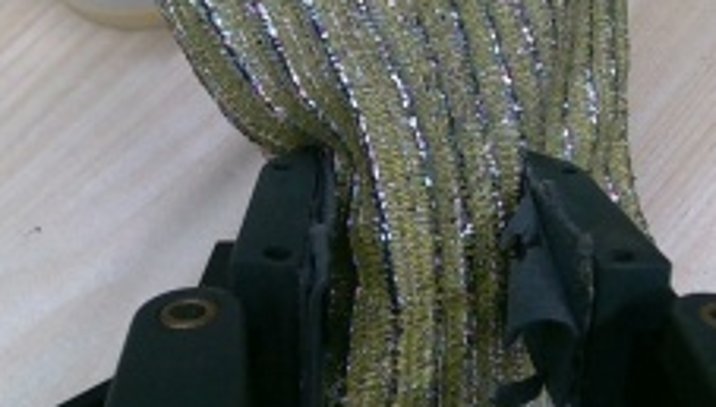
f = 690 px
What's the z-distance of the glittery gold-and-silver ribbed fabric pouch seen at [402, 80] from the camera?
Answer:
about 9.0 centimetres
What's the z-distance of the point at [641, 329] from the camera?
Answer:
about 7.5 centimetres
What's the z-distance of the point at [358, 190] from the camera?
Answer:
about 9.4 centimetres
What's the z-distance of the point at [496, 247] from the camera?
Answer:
about 9.7 centimetres
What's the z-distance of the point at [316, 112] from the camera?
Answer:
about 9.1 centimetres
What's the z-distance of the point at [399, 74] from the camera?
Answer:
about 9.0 centimetres
